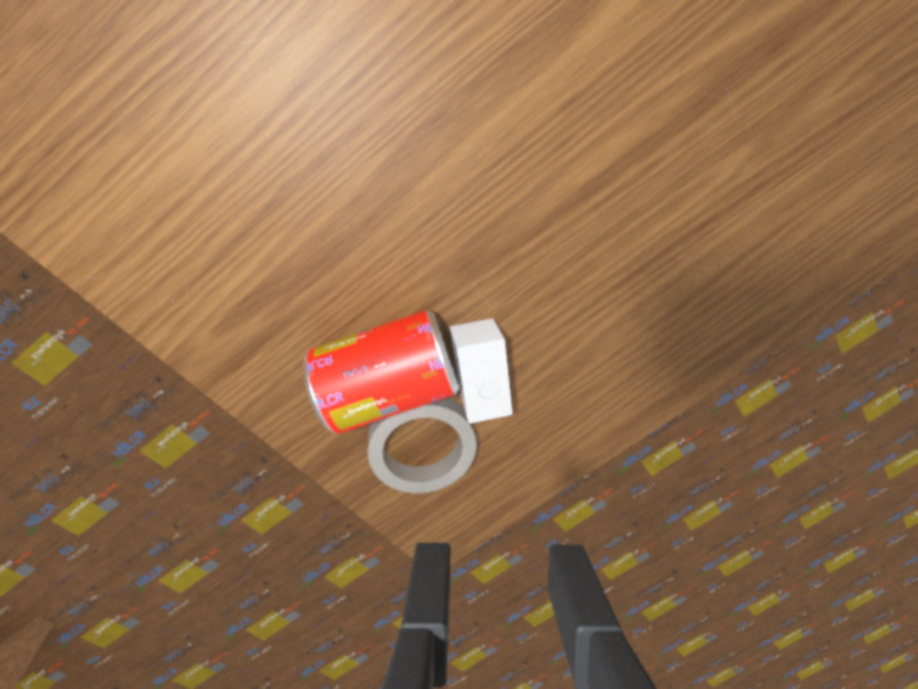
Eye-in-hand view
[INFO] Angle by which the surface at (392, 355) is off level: 43 deg
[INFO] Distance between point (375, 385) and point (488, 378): 10.0 cm
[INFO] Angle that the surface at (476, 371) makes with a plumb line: 90 deg
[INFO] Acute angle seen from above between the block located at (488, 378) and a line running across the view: 82 deg
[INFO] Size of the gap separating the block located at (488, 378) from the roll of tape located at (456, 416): 0.7 cm
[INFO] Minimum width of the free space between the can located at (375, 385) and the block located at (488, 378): 0.4 cm
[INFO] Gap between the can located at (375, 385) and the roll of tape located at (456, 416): 1.4 cm
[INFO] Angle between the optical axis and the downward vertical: 28 deg
